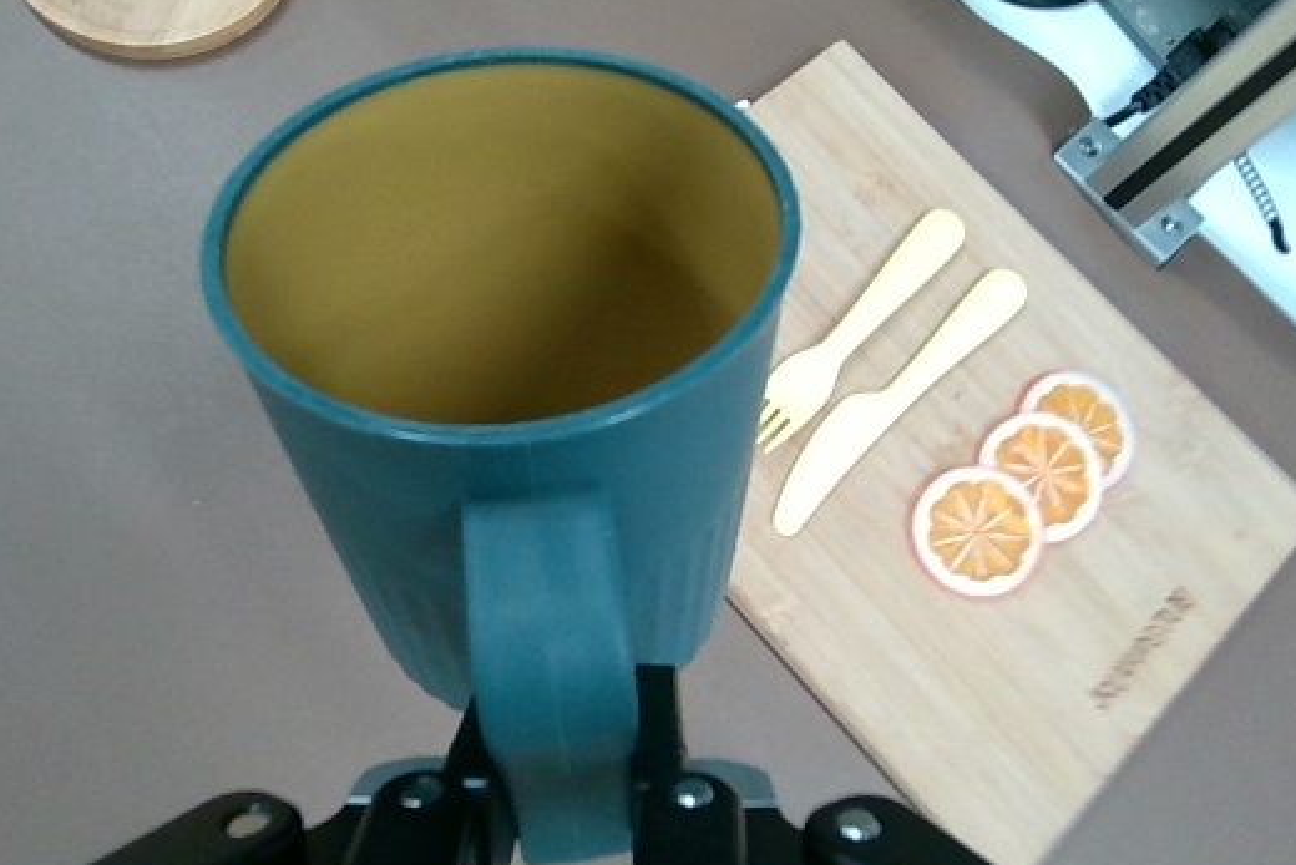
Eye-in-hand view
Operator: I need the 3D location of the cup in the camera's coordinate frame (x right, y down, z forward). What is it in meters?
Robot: -0.027, -0.024, 0.184
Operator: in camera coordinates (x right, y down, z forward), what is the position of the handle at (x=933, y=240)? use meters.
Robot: 0.141, -0.074, 0.463
